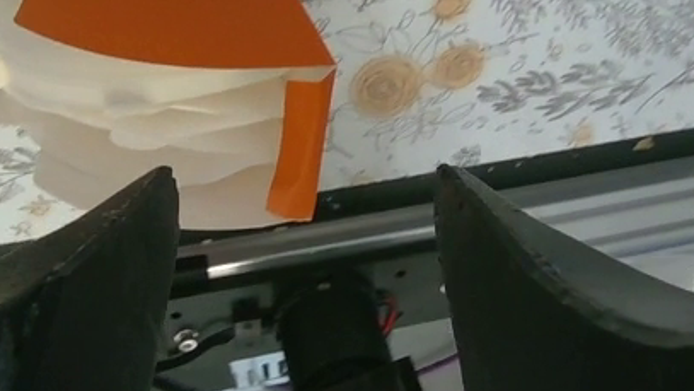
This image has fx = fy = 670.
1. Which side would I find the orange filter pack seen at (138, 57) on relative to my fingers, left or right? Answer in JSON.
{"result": "left"}
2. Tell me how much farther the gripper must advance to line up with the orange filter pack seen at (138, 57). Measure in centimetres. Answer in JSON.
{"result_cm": 5.0}
